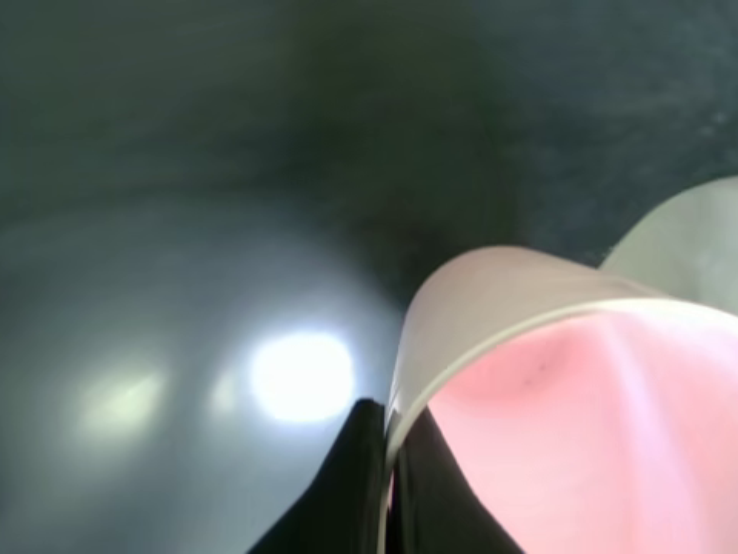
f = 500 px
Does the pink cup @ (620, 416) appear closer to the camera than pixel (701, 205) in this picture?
yes

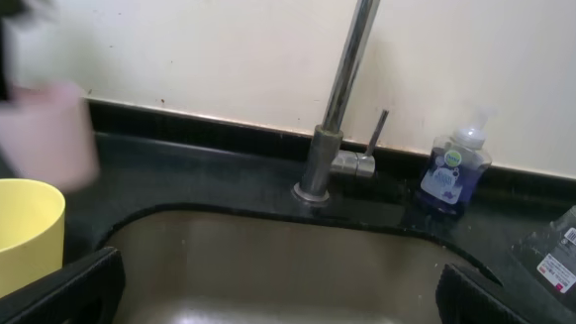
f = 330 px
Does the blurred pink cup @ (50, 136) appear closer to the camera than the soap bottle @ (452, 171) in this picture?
yes

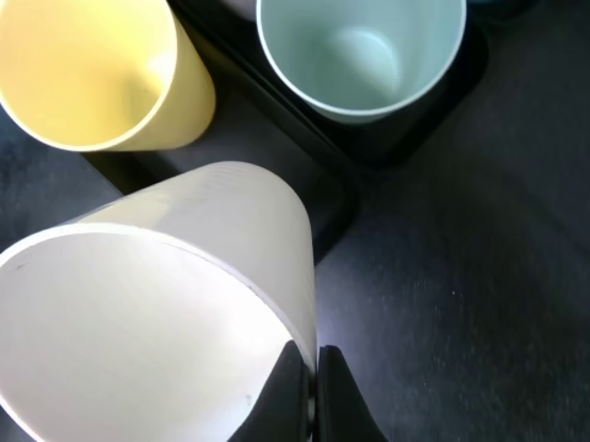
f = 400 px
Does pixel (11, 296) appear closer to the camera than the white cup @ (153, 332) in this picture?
yes

